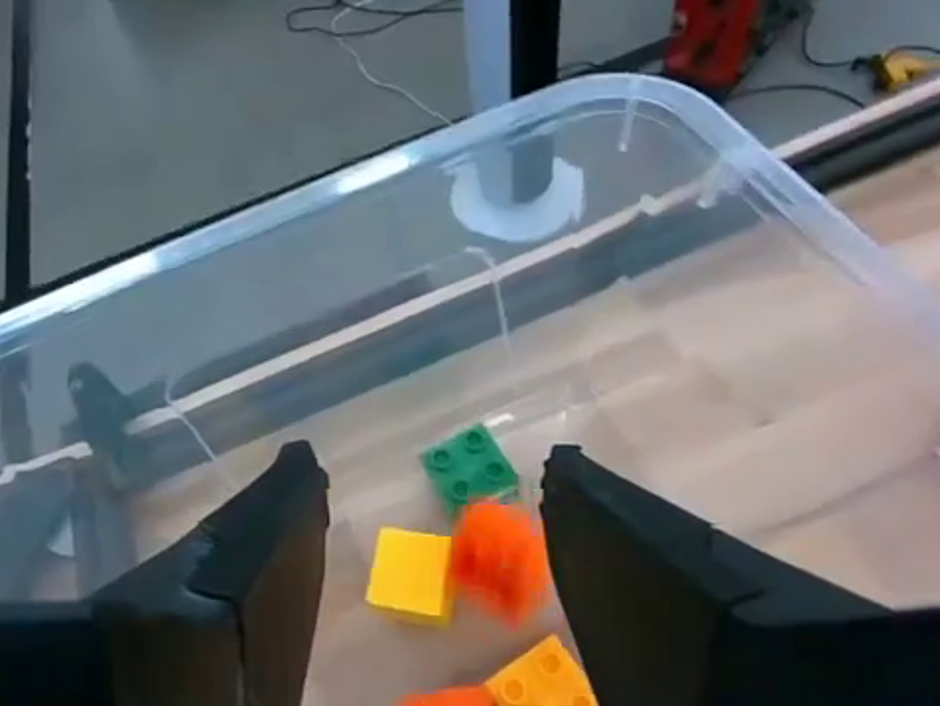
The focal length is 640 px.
Estimate depth: the green block at (466, 464). A rough figure will do. Answer: 274mm
Does the yellow cube at (408, 588) surpass 60mm in width? Answer: no
Looking at this photo, what's the depth of the yellow cube at (408, 588)? A rough figure will do. Answer: 243mm
